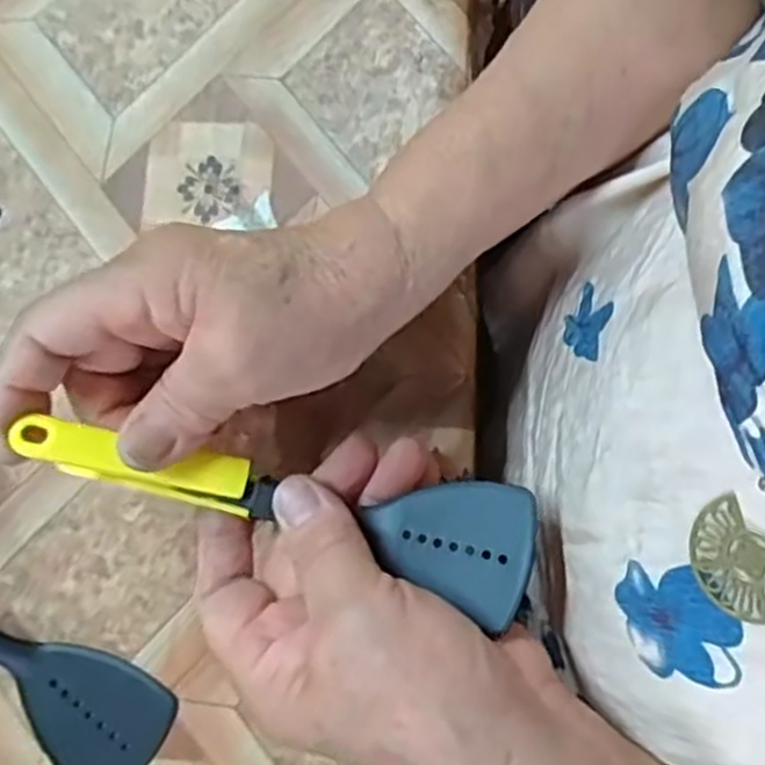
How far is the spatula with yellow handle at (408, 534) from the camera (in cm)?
27.9
